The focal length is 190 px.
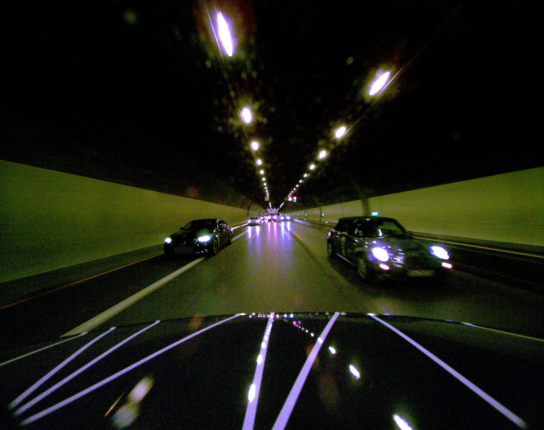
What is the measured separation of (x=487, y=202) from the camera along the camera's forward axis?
8962mm

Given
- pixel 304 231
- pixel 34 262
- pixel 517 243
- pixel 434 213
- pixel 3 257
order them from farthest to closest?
pixel 304 231 → pixel 434 213 → pixel 517 243 → pixel 34 262 → pixel 3 257

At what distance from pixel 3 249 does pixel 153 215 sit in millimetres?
6123

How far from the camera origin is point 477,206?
940 cm

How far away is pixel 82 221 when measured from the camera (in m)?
6.77

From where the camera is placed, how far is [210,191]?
18333 millimetres

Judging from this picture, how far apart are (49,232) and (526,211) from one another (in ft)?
55.5

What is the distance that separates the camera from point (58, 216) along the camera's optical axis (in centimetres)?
601

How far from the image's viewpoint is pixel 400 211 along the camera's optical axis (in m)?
15.2

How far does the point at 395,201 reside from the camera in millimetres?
15760

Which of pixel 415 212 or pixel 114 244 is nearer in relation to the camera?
pixel 114 244

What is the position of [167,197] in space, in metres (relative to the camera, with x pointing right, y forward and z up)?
(-6.59, 11.88, 1.24)

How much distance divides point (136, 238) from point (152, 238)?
3.53 ft

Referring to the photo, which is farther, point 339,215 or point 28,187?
point 339,215

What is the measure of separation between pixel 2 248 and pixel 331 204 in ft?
107

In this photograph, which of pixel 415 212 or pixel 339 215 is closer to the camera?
pixel 415 212

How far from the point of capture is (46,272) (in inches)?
213

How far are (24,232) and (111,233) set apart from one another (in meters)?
2.72

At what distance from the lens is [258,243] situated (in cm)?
1147

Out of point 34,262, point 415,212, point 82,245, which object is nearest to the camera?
point 34,262

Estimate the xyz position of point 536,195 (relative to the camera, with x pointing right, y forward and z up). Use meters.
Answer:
(10.04, 7.28, 0.82)

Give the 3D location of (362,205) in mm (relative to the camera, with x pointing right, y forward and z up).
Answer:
(10116, 21612, 1335)

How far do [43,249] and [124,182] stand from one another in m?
3.74
